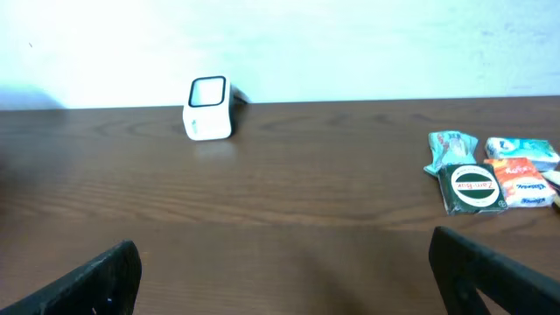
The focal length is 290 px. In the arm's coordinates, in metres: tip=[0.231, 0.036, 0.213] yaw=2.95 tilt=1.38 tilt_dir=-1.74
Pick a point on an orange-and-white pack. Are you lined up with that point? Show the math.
Orange-and-white pack: pixel (528, 192)
Going straight down, the gripper lands: below the picture
Offset right in the picture ~ 0.296 m
Offset up in the picture ~ 0.208 m
Picture right, in the arm's axes = (cos(yaw), sin(yaw)) = (cos(2.95), sin(2.95)) = (-0.982, 0.190)
Picture up, in the arm's axes = (-sin(yaw), cos(yaw)) = (-0.190, -0.982)
Move = offset right * picture right + offset up * picture up = 0.296 * (-0.982, 0.190) + 0.208 * (-0.190, -0.982) = (-0.330, -0.148) m
Goal = tip + move = (0.231, 0.036) + (-0.330, -0.148) = (-0.099, -0.112) m
Distance to move = sqrt((-0.330)**2 + (-0.148)**2) = 0.362 m
Lined up (within 0.02 m)? 0.362 >= 0.02, so no
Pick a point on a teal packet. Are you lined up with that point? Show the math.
Teal packet: pixel (451, 143)
Going straight down, the gripper lands: below the picture
Offset right in the picture ~ 0.249 m
Offset up in the picture ~ 0.310 m
Picture right, in the arm's axes = (cos(yaw), sin(yaw)) = (cos(2.95), sin(2.95)) = (-0.982, 0.190)
Picture up, in the arm's axes = (-sin(yaw), cos(yaw)) = (-0.190, -0.982)
Move = offset right * picture right + offset up * picture up = 0.249 * (-0.982, 0.190) + 0.310 * (-0.190, -0.982) = (-0.303, -0.257) m
Goal = tip + move = (0.231, 0.036) + (-0.303, -0.257) = (-0.072, -0.221) m
Distance to move = sqrt((-0.303)**2 + (-0.257)**2) = 0.397 m
Lined up (within 0.02 m)? 0.397 >= 0.02, so no
